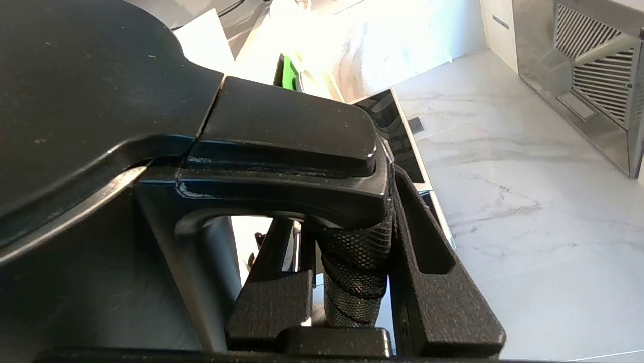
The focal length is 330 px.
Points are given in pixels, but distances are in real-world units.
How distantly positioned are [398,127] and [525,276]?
0.463 meters

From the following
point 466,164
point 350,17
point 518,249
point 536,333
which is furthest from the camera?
point 350,17

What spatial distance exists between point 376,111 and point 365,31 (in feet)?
2.717

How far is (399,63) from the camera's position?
4.871 feet

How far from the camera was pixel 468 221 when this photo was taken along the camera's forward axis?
2.967ft

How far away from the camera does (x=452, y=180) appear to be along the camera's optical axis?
102.3 centimetres

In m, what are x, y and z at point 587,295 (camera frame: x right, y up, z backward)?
(0.552, -0.231, -0.661)

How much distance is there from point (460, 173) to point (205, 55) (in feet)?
2.998

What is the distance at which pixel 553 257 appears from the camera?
0.742 metres

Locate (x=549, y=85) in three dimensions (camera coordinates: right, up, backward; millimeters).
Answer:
(590, 257, -826)

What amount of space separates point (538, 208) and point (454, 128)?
410 mm

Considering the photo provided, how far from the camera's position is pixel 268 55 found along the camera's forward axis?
88.7 cm

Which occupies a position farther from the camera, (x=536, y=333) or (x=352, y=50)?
(x=352, y=50)

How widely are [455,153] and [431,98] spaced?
0.897ft

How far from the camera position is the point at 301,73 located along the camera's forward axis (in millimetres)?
977

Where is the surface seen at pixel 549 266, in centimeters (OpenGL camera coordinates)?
(52.4, -18.9, -73.4)

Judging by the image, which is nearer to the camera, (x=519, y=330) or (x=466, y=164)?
(x=519, y=330)

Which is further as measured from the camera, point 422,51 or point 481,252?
point 422,51

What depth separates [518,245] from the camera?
31.42 inches

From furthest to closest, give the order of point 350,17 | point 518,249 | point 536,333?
point 350,17 > point 518,249 > point 536,333

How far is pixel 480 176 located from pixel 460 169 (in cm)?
6.8

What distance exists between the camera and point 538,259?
755 mm

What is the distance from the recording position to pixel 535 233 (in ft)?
2.613
